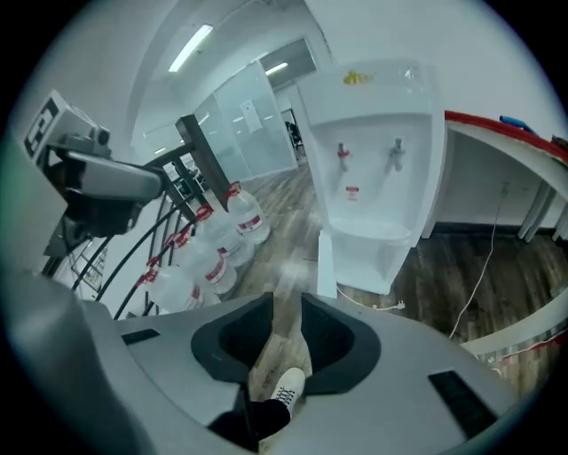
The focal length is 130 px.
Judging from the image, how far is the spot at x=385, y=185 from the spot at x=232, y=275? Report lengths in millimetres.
1018 mm.
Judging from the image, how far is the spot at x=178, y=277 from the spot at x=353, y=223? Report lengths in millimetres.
905 mm.
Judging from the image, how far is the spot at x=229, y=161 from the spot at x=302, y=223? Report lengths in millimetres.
3150 mm.
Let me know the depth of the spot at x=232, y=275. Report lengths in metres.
0.926 m.
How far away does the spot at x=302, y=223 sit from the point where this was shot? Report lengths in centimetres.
122.6 cm.
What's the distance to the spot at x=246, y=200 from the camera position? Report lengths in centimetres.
100.8 cm.
